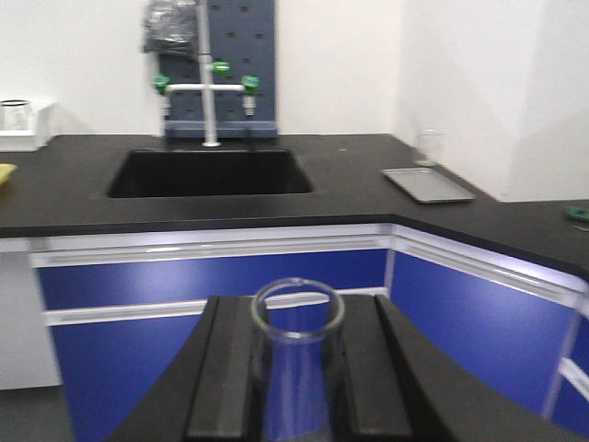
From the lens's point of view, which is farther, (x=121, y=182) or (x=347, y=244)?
(x=121, y=182)

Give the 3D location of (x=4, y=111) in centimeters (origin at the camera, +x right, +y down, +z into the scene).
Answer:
(-88.5, -28.9, 139.0)

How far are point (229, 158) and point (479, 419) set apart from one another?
57.28 inches

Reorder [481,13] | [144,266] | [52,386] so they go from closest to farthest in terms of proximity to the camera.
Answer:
1. [144,266]
2. [481,13]
3. [52,386]

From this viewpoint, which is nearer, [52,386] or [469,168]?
[469,168]

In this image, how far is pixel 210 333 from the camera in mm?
100

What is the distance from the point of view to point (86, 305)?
102.6cm

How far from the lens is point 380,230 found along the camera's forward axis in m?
1.098

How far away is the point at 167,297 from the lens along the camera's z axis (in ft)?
3.468

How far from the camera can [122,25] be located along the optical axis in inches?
58.40

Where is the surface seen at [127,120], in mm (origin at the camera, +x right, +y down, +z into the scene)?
(-587, -304, 1599)

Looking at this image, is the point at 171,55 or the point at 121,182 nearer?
the point at 121,182

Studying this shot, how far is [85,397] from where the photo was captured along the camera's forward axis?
1.122 m

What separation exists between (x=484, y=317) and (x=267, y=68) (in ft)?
3.475

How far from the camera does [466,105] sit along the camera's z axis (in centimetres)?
127.7

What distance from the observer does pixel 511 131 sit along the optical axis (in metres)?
1.093

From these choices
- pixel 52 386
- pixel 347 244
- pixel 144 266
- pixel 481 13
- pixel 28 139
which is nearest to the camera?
pixel 144 266

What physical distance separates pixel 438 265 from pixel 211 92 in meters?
0.880

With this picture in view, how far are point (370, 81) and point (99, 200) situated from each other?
108.6cm

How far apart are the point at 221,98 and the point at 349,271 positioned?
2.688 feet

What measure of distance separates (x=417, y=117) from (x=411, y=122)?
5.2 centimetres

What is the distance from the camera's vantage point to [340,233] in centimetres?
107.5

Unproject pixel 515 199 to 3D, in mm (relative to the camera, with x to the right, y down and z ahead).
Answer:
(551, -18, 1144)
